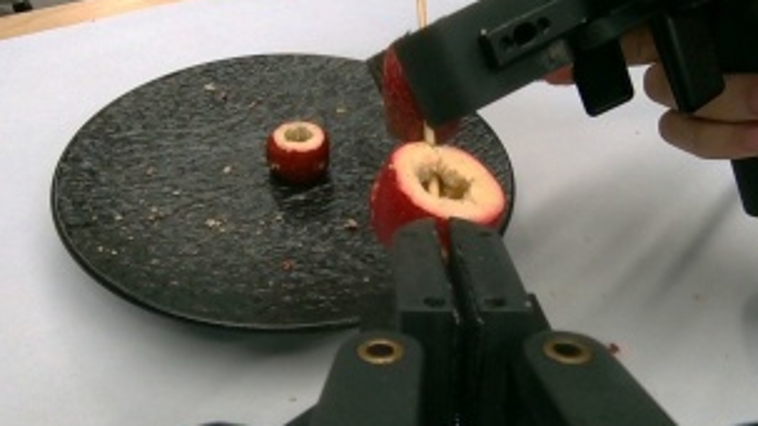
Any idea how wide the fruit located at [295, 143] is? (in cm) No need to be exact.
roughly 3cm
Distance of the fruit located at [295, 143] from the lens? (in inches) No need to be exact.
Around 10in.
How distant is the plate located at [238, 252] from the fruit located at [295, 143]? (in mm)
About 63mm, straight-line.
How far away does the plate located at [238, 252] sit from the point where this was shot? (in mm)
224mm.
